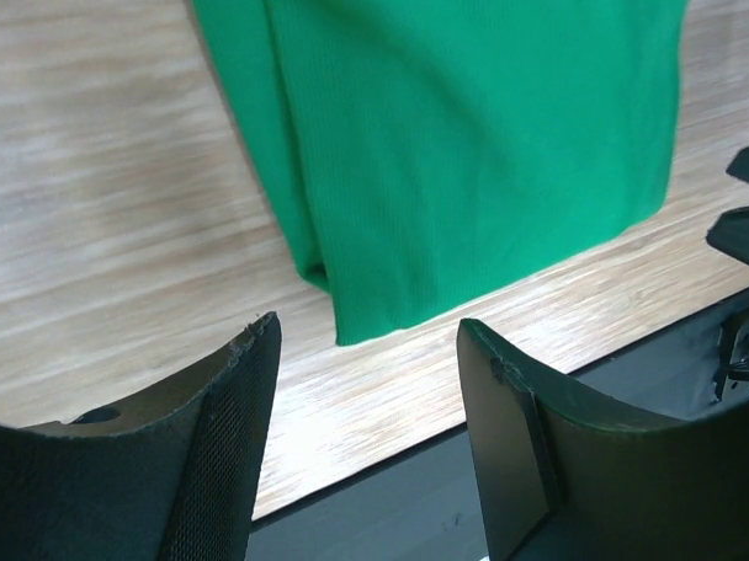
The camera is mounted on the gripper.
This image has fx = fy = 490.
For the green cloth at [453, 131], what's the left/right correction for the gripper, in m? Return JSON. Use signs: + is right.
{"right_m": 0.029}
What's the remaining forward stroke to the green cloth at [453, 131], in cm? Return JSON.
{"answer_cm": 6.2}
